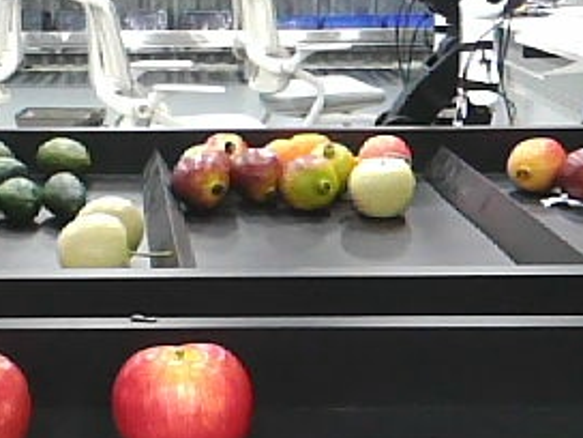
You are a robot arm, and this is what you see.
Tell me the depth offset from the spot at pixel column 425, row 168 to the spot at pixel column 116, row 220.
-550 millimetres
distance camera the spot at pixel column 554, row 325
851 millimetres
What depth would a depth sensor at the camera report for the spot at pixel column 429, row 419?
837 millimetres
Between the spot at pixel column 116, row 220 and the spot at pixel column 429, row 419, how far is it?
409 millimetres
